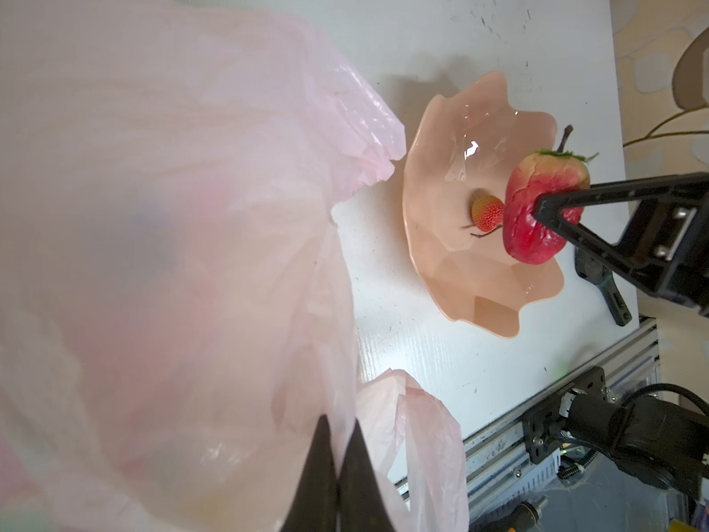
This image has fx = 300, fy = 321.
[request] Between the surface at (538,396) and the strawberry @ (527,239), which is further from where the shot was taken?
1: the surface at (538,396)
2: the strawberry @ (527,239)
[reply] 1
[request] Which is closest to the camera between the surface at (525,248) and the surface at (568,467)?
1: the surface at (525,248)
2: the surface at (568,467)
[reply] 1
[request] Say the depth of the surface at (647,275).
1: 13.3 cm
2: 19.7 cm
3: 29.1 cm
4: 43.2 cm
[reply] 2
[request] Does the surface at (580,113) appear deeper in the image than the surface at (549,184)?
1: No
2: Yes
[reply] 2
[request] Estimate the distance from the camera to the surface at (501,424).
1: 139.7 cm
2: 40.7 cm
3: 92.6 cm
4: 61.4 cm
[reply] 2
